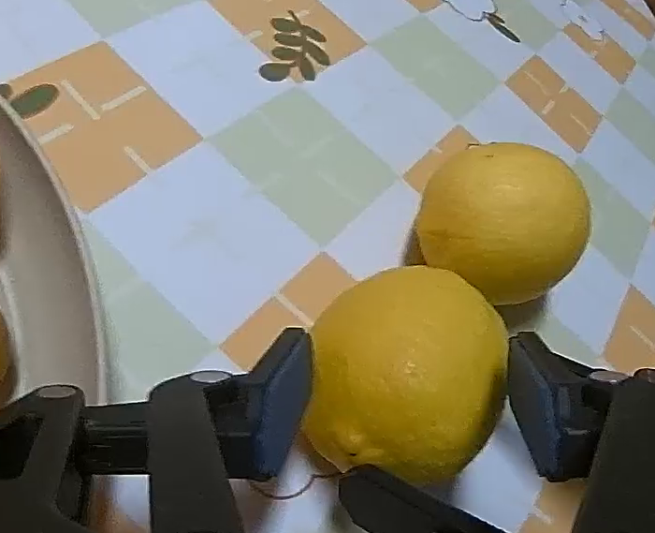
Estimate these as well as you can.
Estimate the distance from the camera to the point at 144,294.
19.9 cm
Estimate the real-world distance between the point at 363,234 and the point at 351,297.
7.7 cm
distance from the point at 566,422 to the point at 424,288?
6.7 cm
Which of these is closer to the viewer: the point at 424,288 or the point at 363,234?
the point at 424,288
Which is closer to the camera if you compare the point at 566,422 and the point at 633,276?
the point at 566,422
